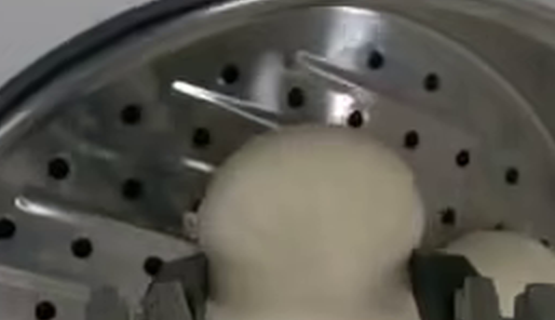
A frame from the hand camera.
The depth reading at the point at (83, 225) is 23 centimeters.
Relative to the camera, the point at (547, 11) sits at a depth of 19 centimeters.
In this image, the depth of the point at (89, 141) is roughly 23 centimeters.
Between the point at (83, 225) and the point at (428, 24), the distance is 14 centimeters.
